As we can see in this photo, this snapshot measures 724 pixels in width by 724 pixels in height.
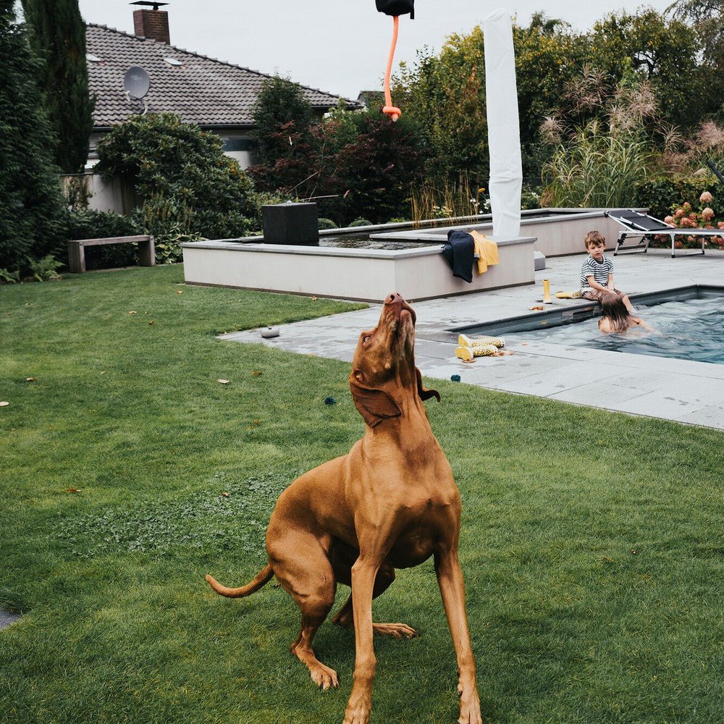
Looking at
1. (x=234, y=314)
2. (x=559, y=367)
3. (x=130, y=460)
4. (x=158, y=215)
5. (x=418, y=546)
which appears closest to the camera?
(x=418, y=546)

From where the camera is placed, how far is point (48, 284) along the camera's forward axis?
665 inches

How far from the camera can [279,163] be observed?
79.7 ft

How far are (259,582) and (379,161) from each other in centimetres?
2163

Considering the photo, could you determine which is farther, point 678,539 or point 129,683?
point 678,539

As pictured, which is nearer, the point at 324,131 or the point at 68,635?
the point at 68,635

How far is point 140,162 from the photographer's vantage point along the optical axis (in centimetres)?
2127

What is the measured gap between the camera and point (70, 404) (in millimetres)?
7691

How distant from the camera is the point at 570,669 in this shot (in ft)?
10.8

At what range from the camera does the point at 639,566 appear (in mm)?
4109

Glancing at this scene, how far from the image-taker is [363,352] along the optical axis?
9.30 ft

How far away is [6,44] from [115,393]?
12.8m

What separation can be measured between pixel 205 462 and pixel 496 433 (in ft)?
6.69

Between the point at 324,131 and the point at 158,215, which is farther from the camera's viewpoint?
the point at 324,131

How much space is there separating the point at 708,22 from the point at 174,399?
143ft

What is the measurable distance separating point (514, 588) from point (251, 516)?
1627 mm

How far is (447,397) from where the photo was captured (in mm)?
7344

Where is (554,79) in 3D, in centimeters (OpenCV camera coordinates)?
(796, -1171, 3694)

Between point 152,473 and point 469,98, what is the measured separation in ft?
74.9

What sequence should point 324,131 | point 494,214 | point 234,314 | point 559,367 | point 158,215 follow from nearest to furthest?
1. point 559,367
2. point 234,314
3. point 494,214
4. point 158,215
5. point 324,131

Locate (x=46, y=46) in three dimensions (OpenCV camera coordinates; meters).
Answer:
(-7.43, -7.43, 21.03)

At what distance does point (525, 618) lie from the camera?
367 centimetres

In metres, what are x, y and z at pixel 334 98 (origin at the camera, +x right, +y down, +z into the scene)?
(-0.93, -9.06, 30.72)
